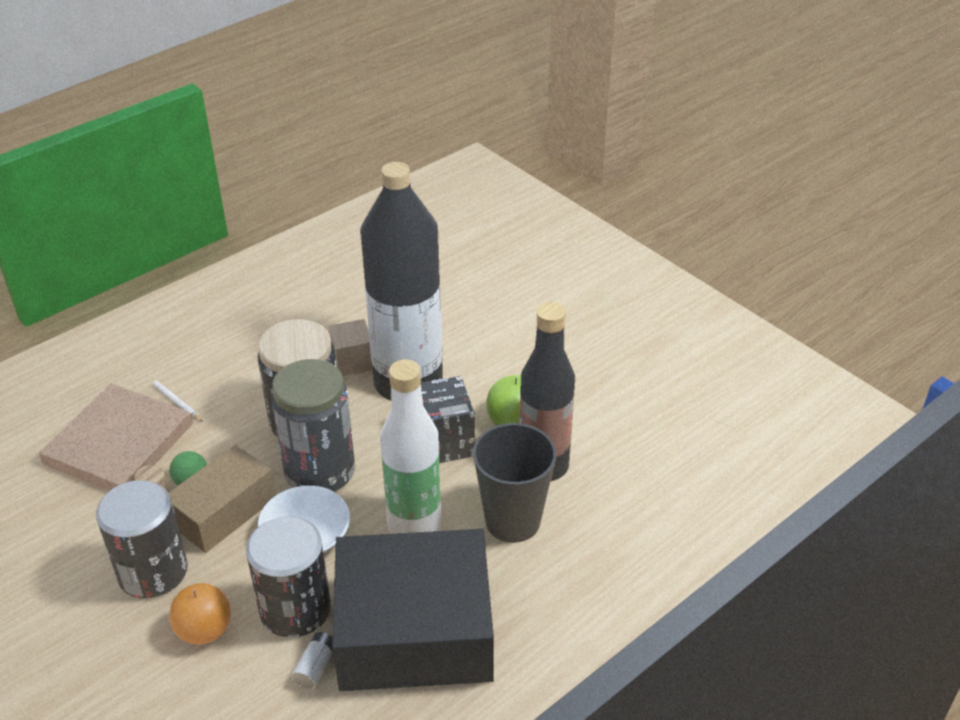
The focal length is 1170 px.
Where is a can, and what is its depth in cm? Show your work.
Location: (142, 539)
Endpoints: (124, 483), (162, 595)
Size in pixels = √((162 - 124)² + (595 - 483)²) = 118 px
Physical size ≈ 12.5 cm
Depth = focal length × physical size / size in pixels = 1170 × 12.5 / 118 = 123.9 cm
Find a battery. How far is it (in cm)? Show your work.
Location: (313, 661)
Endpoints: (300, 685), (328, 634)
Size in pixels = √((328 - 300)² + (685 - 634)²) = 58 px
Physical size ≈ 5.5 cm
Depth = focal length × physical size / size in pixels = 1170 × 5.5 / 58 = 110.9 cm
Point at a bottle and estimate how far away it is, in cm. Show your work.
Location: (549, 385)
Endpoints: (520, 389), (574, 392)
Size in pixels = √((574 - 520)² + (392 - 389)²) = 54 px
Physical size ≈ 5.8 cm
Depth = focal length × physical size / size in pixels = 1170 × 5.8 / 54 = 125.7 cm
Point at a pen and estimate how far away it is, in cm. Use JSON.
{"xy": [176, 400], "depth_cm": 143.9}
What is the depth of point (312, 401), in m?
1.24
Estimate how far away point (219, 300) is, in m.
1.59
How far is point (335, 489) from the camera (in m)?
1.33
